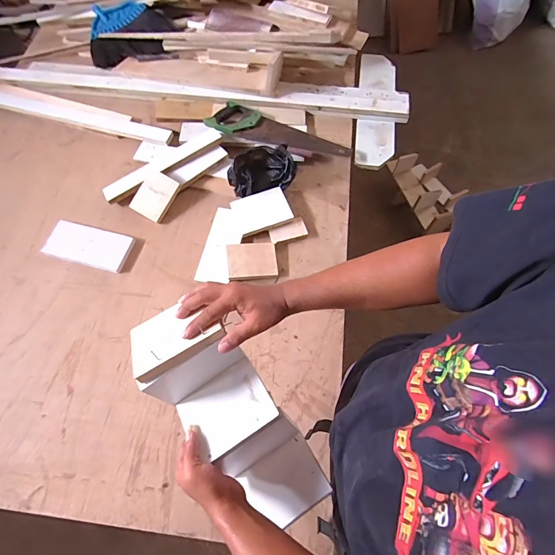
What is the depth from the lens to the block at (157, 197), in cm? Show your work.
Edge pixels: (167, 175), (143, 216)
True size across the line of sight ≈ 13.2 cm
Apparent size = √((167 − 143)² + (216 − 175)²) = 48 px
Focal length ≈ 350 px
Distance = focal length × true size / apparent size = 350 × 13.2 / 48 = 96.2 cm
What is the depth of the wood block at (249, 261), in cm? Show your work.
Edge pixels: (227, 261), (277, 261)
True size across the line of sight ≈ 12.8 cm
Apparent size = 277 − 227 = 50 px
Distance = focal length × true size / apparent size = 350 × 12.8 / 50 = 89.6 cm
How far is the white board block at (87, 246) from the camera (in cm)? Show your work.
Edge pixels: (49, 236), (128, 256)
True size across the line of sight ≈ 21.8 cm
Apparent size = √((128 − 49)² + (256 − 236)²) = 81 px
Distance = focal length × true size / apparent size = 350 × 21.8 / 81 = 94.2 cm
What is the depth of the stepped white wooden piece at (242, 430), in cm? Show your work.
Edge pixels: (144, 321), (318, 503)
True size across the line of sight ≈ 39.1 cm
Apparent size = √((318 − 144)² + (503 − 321)²) = 252 px
Distance = focal length × true size / apparent size = 350 × 39.1 / 252 = 54.3 cm
